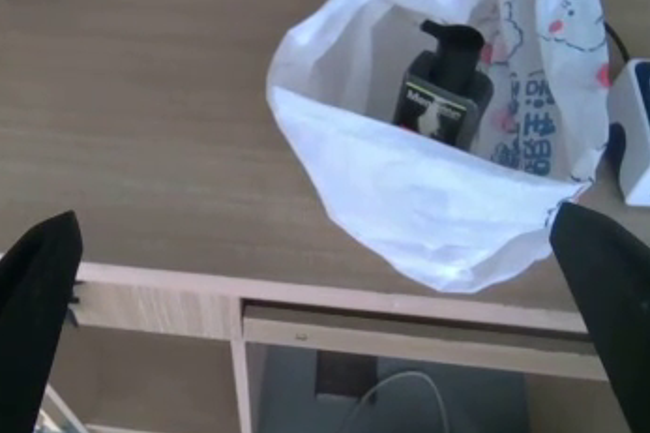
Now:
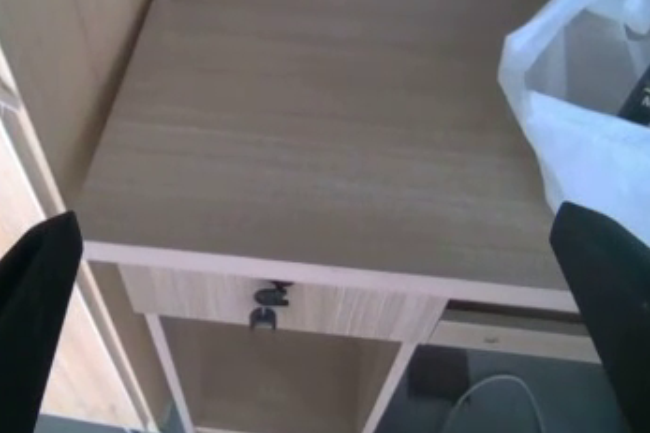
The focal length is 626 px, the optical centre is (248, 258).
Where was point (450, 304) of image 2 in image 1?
[245, 302]
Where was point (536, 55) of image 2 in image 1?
[326, 48]
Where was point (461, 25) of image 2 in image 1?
[290, 21]
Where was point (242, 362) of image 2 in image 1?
[137, 360]
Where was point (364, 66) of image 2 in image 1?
[181, 63]
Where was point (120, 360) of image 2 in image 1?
out of view
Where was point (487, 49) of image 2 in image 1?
hidden
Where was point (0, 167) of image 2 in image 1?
out of view
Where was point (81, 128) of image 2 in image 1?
out of view
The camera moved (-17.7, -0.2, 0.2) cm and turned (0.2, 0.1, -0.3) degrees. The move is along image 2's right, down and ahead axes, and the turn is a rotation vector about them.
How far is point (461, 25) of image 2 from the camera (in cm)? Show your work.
Same point in image 1: (290, 21)
Lens distortion: small
Without the rotation = (290, 21) rotated by (-0.2, -0.1, 0.3) degrees = (290, 24)
Parallax in x = 290 − 461 = -171 px
Pixels from centre = 290 − 248 = 42 px
Depth = (focal length × move right − pixels from centre × move ahead) ÷ parallax = (626 × (-17.7) − 42 × 0.2) ÷ (-171) = (-11080.2 − 8.4) ÷ (-171) = -11088.6 ÷ (-171) = 64.8 cm
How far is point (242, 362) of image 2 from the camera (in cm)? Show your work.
Same point in image 1: (137, 360)
Lens distortion: small
Without the rotation = (137, 360) rotated by (-0.2, -0.1, 0.3) degrees = (135, 362)
Parallax in x = 135 − 242 = -107 px
Pixels from centre = 135 − 248 = -113 px
Depth = (focal length × move right − pixels from centre × move ahead) ÷ parallax = (626 × (-17.7) − (-113) × 0.2) ÷ (-107) = (-11080.2 − (-22.6)) ÷ (-107) = -11057.6 ÷ (-107) = 103.3 cm
